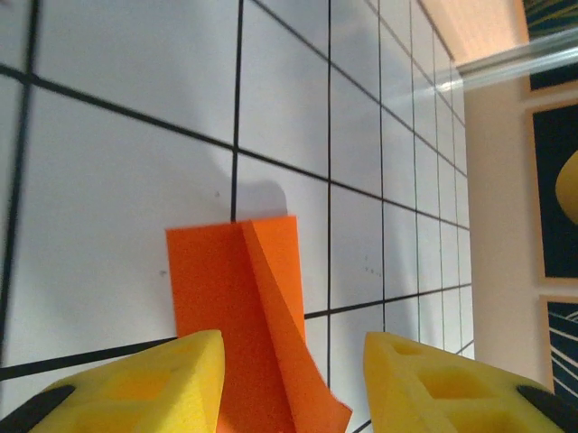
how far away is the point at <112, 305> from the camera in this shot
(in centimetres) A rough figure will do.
Depth: 14 cm.

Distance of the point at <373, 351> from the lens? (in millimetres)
Looks like 84 mm.

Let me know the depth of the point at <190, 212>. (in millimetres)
Its depth is about 175 mm.

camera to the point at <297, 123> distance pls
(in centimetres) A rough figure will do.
Roughly 25 cm.

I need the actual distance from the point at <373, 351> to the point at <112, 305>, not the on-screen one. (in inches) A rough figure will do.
Approximately 4 in.

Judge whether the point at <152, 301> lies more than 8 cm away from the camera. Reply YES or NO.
YES.

